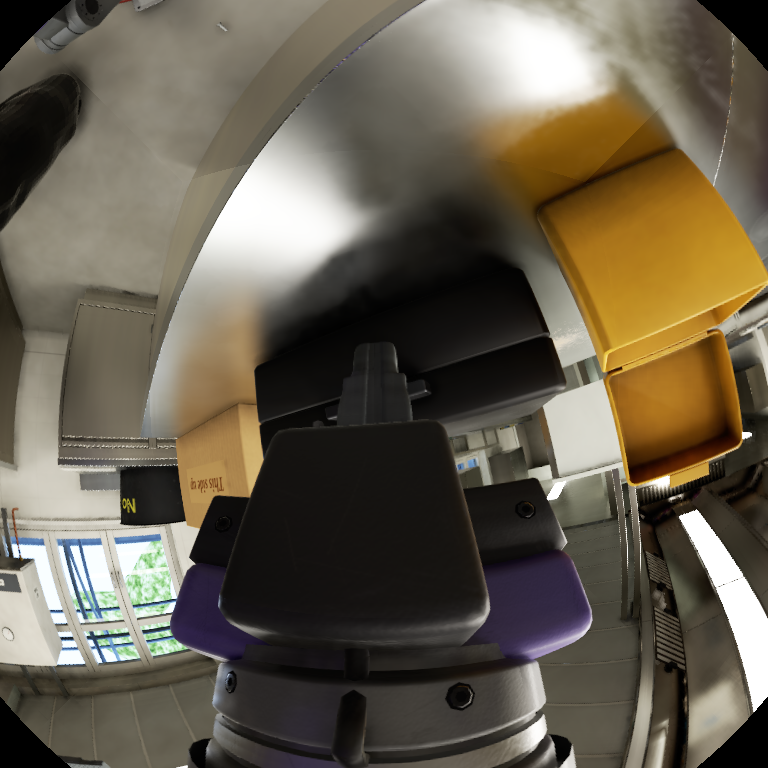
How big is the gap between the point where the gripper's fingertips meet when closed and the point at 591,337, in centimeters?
15.0

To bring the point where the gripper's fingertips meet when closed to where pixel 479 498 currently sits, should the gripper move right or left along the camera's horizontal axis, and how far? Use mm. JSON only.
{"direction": "right", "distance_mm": 25}

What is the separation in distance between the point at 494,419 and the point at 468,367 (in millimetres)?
118

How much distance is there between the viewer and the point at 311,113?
7.4 cm

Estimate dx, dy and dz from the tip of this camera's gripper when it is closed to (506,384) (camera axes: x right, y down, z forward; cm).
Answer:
(8.7, 1.6, 2.1)

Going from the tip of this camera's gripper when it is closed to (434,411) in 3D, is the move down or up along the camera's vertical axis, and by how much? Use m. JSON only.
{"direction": "down", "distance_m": 0.035}

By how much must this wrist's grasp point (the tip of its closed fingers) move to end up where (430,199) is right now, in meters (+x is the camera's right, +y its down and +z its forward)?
(0.028, -0.078, -0.038)

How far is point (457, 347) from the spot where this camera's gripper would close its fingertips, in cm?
7.0

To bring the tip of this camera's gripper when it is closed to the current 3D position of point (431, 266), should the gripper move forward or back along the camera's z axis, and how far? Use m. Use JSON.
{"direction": "forward", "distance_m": 0.022}

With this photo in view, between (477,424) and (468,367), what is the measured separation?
0.409 feet

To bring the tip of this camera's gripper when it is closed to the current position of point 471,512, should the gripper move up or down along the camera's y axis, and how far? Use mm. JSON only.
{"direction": "down", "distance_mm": 43}

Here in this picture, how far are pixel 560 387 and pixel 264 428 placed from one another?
0.251 m

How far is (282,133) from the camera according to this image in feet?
0.261

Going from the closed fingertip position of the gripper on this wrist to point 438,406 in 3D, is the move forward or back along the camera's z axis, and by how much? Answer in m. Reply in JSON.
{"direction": "forward", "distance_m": 0.038}

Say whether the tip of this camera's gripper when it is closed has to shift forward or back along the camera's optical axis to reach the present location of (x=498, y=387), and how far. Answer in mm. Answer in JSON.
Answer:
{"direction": "forward", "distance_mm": 23}

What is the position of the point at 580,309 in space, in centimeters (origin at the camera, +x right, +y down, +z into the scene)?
(13.7, -5.2, 17.2)

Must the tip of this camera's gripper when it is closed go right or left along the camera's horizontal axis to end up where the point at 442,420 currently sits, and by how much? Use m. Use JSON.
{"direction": "right", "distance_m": 0.045}

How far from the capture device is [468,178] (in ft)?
0.387

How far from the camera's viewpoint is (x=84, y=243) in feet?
2.348

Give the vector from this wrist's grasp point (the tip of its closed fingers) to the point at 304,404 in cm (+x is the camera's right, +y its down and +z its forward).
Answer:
(-6.4, 3.4, 8.3)
